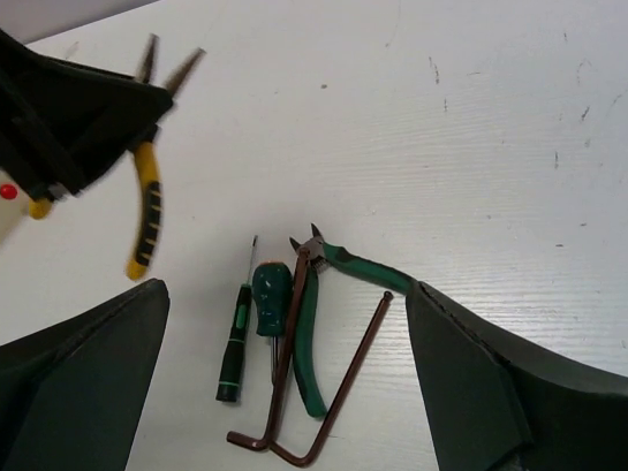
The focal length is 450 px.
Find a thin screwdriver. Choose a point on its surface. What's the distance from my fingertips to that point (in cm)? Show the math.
Where the fingertips would meet: pixel (286, 292), depth ~ 14.9 cm
Thin screwdriver: pixel (232, 366), depth ~ 36.2 cm
Ahead = object depth - fingertip depth = 36.2 - 14.9 = 21.3 cm
Right of the fingertips ~ -5.3 cm
Down from the fingertips ~ 8.4 cm
Total distance = sqrt(ahead**2 + right**2 + down**2) = sqrt(21.3**2 + (-5.3)**2 + 8.4**2) = 23.5 cm
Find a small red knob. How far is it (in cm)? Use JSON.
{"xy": [4, 191], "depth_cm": 54.7}
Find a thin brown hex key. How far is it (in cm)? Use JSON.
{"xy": [301, 462], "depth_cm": 32.3}
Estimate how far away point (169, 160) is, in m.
0.509
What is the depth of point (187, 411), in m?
0.379
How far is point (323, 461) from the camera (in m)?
0.320
